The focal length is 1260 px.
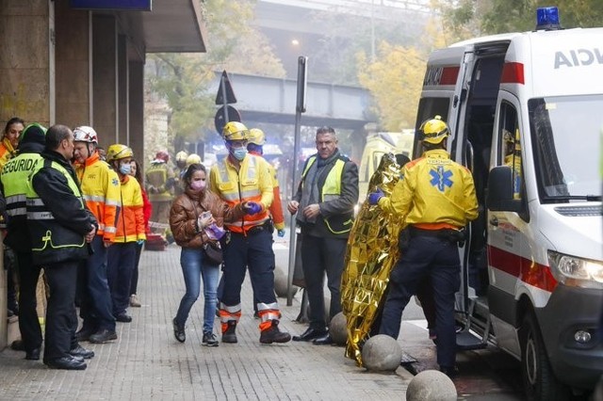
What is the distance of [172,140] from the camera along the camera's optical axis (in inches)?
1843

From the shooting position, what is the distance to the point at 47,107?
1261 cm

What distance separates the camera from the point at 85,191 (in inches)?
460

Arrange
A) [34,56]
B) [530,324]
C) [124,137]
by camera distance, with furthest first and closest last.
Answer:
[124,137], [34,56], [530,324]

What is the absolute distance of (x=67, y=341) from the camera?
32.2ft

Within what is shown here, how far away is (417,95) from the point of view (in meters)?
56.9

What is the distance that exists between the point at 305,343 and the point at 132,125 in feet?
51.1

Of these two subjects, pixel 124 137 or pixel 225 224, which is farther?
pixel 124 137

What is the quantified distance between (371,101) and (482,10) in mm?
34856

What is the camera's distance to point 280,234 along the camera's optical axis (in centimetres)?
1205

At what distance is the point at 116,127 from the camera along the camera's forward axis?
2012cm

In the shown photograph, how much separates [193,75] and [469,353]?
32117mm

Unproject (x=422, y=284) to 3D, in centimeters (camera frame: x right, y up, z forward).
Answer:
(104, -73, 1080)

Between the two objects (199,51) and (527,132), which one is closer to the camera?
(527,132)

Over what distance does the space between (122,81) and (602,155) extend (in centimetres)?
1954

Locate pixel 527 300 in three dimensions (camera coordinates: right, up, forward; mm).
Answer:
(1574, -700, 8758)

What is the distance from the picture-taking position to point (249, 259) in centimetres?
1154

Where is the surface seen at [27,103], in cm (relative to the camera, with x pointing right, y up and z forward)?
(-275, 98, 1262)

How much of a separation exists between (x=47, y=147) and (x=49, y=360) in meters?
1.65

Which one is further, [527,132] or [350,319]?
[350,319]

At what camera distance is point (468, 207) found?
986cm

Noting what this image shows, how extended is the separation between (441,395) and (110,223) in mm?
4534

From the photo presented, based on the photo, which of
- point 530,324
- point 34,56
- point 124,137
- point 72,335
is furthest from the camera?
point 124,137
